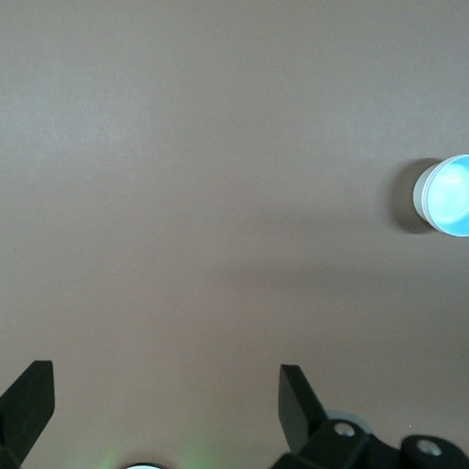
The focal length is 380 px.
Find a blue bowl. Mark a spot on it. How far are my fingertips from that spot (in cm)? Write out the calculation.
Where the fingertips would meet: at (167, 386), depth ≈ 16.4 cm
Blue bowl: at (459, 192), depth ≈ 59.2 cm
Forward = object depth - fingertip depth = 59.2 - 16.4 = 42.8 cm
Right of the fingertips ≈ 42.9 cm
Down from the fingertips ≈ -13.9 cm
Straight-line distance = √(forward² + right² + down²) = √(42.8² + 42.9² + (-13.9)²) = 62.2 cm
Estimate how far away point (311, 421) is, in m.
0.114
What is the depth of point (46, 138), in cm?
59.2
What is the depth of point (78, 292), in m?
0.636
